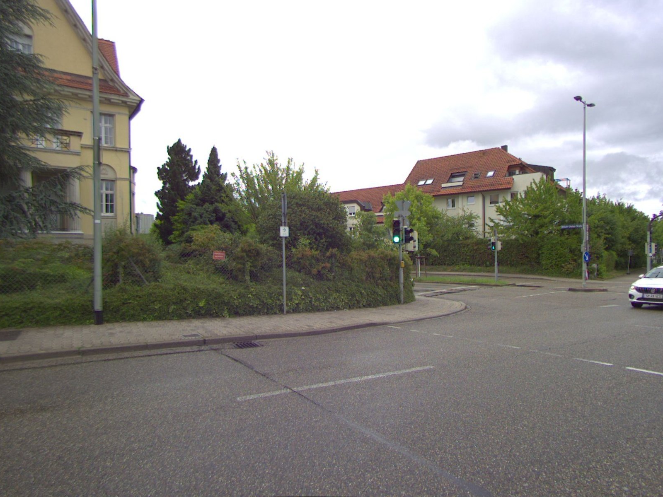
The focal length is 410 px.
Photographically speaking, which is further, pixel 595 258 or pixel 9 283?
pixel 595 258

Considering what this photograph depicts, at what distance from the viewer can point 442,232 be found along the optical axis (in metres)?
43.5

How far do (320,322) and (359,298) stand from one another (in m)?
3.58

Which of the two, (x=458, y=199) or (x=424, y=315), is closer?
(x=424, y=315)

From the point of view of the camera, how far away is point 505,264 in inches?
1543

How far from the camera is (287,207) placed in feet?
42.9

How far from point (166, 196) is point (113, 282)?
1415 centimetres

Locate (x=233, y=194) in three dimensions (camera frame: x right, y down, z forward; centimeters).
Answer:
(-430, -229, 1772)

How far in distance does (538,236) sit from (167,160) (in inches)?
1240

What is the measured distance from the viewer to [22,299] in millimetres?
7605

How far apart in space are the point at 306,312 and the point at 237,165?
26.7 feet

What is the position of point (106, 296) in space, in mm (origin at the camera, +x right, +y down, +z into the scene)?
(-4751, 976, 8378)

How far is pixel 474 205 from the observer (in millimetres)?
48144

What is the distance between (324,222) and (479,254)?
31.1 meters

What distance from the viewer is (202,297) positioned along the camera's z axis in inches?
371

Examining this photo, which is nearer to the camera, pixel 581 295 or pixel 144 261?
pixel 144 261

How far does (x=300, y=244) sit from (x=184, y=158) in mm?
14324

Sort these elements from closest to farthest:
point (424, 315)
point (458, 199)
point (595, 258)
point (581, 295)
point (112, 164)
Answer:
1. point (424, 315)
2. point (581, 295)
3. point (112, 164)
4. point (595, 258)
5. point (458, 199)

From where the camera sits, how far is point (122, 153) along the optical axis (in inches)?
815

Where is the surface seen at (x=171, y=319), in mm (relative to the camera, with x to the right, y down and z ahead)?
(-3509, 1487, 8793)

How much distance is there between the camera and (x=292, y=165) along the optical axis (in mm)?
18571

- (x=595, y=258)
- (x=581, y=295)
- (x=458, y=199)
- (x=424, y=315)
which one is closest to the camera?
(x=424, y=315)

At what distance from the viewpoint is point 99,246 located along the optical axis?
9584 mm
